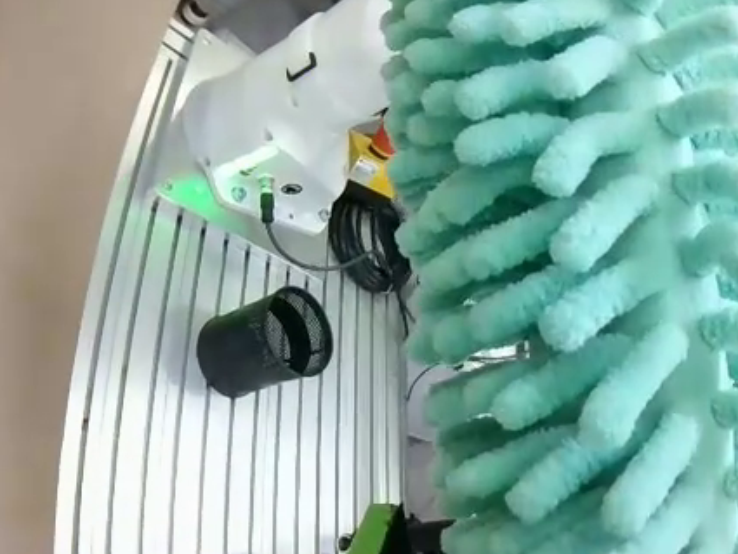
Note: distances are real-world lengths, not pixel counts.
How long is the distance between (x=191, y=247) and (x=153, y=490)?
0.758 feet

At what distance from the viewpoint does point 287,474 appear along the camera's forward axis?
0.630 m

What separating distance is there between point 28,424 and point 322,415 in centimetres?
42.1

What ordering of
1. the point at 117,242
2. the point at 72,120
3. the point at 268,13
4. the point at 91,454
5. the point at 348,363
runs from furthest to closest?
the point at 268,13 → the point at 348,363 → the point at 117,242 → the point at 91,454 → the point at 72,120

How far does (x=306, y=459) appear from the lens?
0.651 m

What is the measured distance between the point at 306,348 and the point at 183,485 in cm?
16.8

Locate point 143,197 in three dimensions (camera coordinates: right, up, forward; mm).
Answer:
(-216, 79, 575)

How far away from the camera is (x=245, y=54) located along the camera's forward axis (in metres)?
0.687

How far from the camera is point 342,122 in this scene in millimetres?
573

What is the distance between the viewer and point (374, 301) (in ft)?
2.610

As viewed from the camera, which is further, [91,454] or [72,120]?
[91,454]

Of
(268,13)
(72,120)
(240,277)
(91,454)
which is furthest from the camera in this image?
(268,13)

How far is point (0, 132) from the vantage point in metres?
0.318

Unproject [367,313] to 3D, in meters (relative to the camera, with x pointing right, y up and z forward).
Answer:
(-0.002, -0.045, 0.782)

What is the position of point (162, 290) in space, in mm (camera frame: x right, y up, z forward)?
(-192, -10, 565)

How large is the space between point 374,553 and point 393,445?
26.34 inches

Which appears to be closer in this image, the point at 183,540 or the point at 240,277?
the point at 183,540

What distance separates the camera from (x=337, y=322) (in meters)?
0.738

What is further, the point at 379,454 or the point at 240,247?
the point at 379,454

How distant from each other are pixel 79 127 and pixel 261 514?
0.404 m

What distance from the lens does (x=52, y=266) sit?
0.328 metres

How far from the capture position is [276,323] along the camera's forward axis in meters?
0.562

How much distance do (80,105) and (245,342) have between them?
0.825ft
